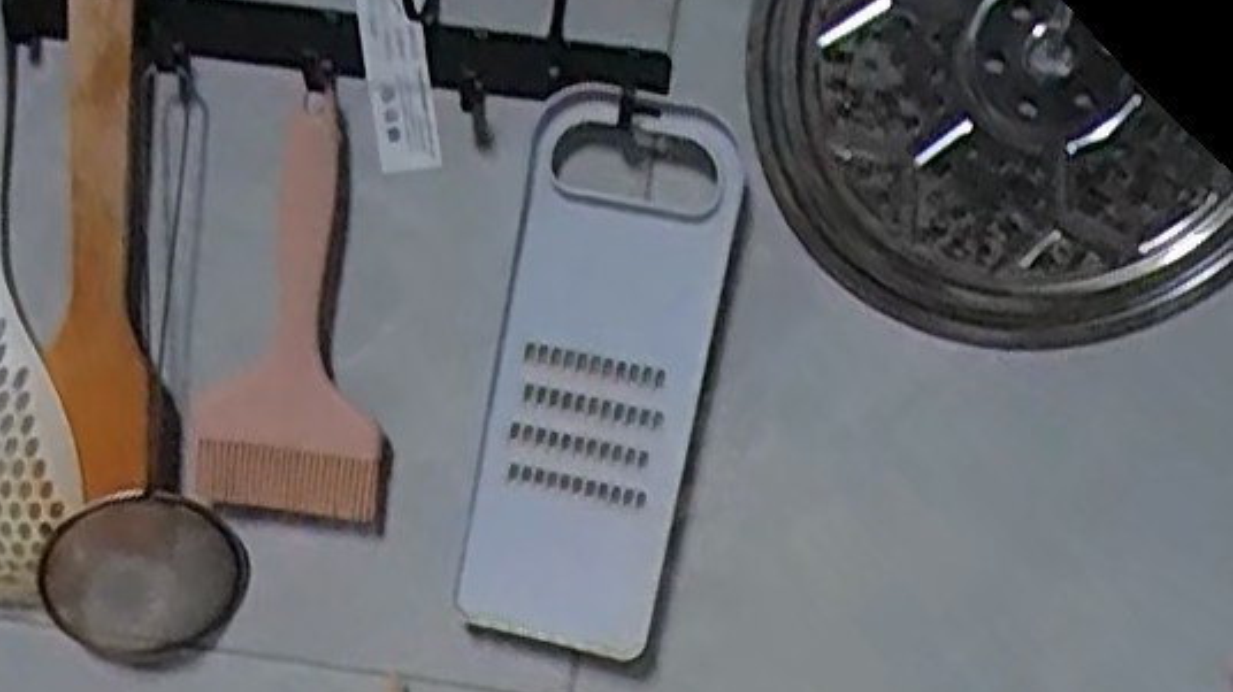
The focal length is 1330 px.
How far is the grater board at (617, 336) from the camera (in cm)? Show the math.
Edges: (654, 97), (537, 643)
True size across the line of sight ≈ 26.3 cm
Apparent size = sqrt((654 - 537)^2 + (643 - 97)^2) = 558 px
Depth = focal length * true size / apparent size = 1330 * 26.3 / 558 = 62.7 cm
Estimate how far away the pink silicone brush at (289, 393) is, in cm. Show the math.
Edges: (311, 92), (279, 512)
True size across the line of sight ≈ 20.5 cm
Apparent size = sqrt((311 - 279)^2 + (512 - 92)^2) = 421 px
Depth = focal length * true size / apparent size = 1330 * 20.5 / 421 = 64.8 cm
